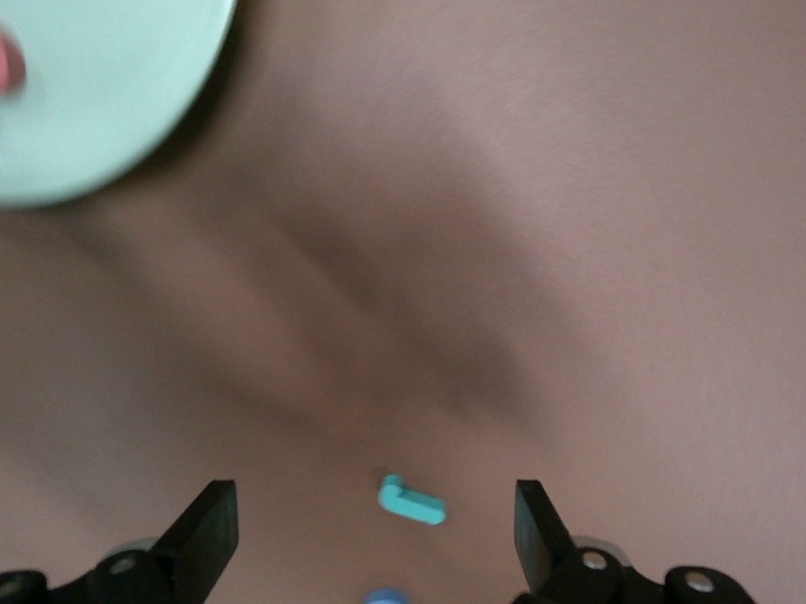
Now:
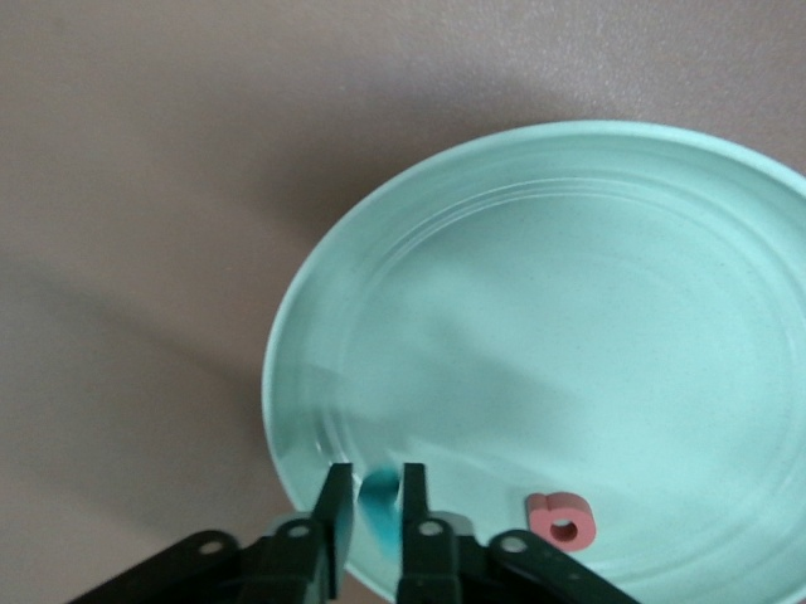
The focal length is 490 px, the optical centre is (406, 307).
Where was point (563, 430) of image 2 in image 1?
out of view
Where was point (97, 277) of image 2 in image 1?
out of view
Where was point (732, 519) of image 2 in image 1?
[141, 101]
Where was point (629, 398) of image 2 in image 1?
out of view
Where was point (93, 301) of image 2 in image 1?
out of view
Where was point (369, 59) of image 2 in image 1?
out of view
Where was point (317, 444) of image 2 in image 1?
out of view
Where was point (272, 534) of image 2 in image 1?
on the gripper
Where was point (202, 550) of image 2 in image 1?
on the gripper
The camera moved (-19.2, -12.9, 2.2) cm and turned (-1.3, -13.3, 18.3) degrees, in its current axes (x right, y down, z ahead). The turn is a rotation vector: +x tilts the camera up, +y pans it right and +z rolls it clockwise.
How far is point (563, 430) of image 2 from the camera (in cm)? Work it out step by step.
Match in image 1: out of view, so can't triangulate
Depth ≈ 17.7 cm
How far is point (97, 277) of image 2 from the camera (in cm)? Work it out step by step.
Match in image 1: out of view, so can't triangulate
Depth ≈ 18.7 cm
